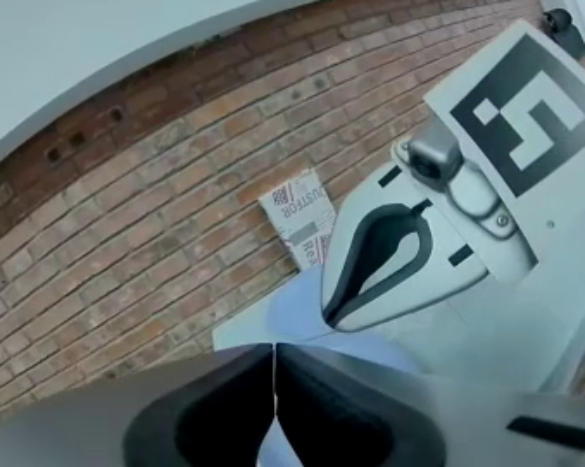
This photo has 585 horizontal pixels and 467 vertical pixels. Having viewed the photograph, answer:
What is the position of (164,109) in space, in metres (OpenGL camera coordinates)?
(-0.321, 0.312, -0.568)

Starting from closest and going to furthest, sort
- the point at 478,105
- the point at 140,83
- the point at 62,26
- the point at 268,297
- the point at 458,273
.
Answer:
1. the point at 478,105
2. the point at 458,273
3. the point at 62,26
4. the point at 140,83
5. the point at 268,297

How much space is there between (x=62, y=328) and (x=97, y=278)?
0.657ft

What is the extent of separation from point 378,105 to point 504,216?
81.2 centimetres

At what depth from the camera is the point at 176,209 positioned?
62.7 centimetres

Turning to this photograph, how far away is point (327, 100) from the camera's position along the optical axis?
2.349 feet

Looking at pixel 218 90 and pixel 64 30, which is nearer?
pixel 64 30

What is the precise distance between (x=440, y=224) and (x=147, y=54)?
0.641 metres

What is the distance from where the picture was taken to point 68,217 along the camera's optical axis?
1.743ft

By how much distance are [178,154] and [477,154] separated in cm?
64.7

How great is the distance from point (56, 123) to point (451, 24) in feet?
4.942

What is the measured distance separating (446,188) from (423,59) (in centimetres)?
103.6

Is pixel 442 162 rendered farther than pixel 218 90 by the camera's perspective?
No

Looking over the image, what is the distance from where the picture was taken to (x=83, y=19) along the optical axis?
34.4 centimetres

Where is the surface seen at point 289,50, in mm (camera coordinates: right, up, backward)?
(-4, 524, -645)

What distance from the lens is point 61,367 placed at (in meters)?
0.574

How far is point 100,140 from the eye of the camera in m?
0.527

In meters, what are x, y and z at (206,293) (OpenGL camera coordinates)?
(-0.237, -0.170, -0.694)

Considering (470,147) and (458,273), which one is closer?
(470,147)

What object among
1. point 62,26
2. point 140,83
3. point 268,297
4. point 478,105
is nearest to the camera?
point 478,105

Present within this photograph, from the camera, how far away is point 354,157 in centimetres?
78.2

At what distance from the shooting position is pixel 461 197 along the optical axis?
4.55 inches

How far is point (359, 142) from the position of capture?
2.558 feet
